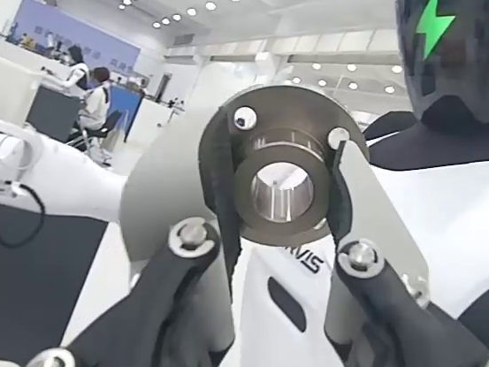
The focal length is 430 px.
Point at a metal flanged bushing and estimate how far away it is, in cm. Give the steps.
Pixel: (285, 149)
Opposite edges: (292, 86), (306, 242)
Apparent span = sqrt((306 - 292)**2 + (242 - 86)**2) = 157 px
Real span ~ 5.1 cm
Depth = focal length * real span / apparent span = 430 * 5.1 / 157 = 14.0 cm
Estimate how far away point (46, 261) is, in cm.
124.2
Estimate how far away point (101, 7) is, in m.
7.817
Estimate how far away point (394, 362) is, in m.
0.074
